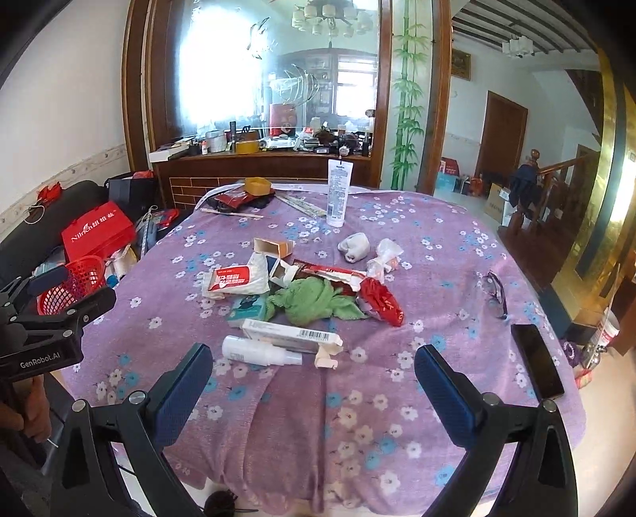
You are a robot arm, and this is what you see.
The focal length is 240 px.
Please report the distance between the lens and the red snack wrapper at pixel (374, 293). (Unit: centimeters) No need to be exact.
32

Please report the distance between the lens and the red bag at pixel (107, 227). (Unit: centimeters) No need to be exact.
79

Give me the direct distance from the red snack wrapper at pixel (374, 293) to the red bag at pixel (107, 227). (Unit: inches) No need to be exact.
45

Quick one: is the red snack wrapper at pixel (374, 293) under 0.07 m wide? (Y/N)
Y.

